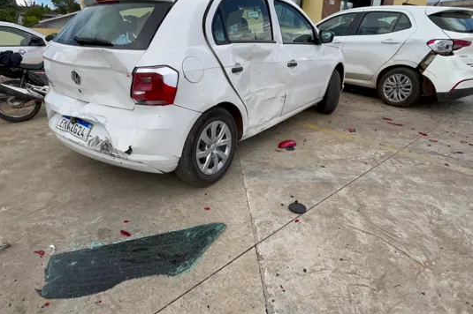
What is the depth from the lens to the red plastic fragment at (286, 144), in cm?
386.4
